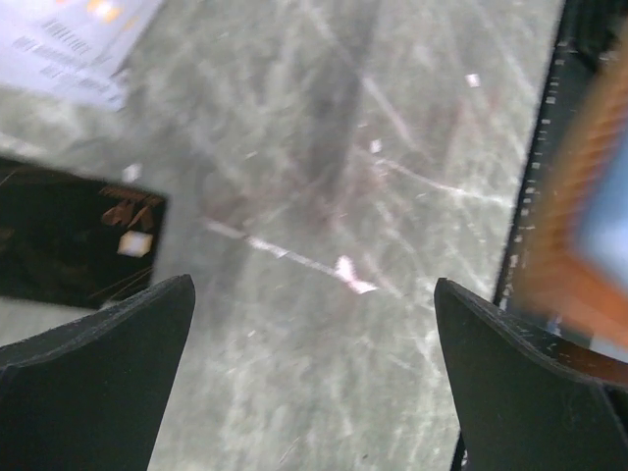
When the surface at x=156, y=309 and the surface at x=130, y=26 are compared by distance to the camera, the closer is the surface at x=156, y=309.
The camera sees the surface at x=322, y=197 at a depth of 25 cm.
Weighing the surface at x=376, y=278 against the surface at x=497, y=267 for camera distance, the nearer is the surface at x=376, y=278.
Comparing the surface at x=518, y=262 with the surface at x=159, y=437, the object at greater depth is the surface at x=518, y=262.
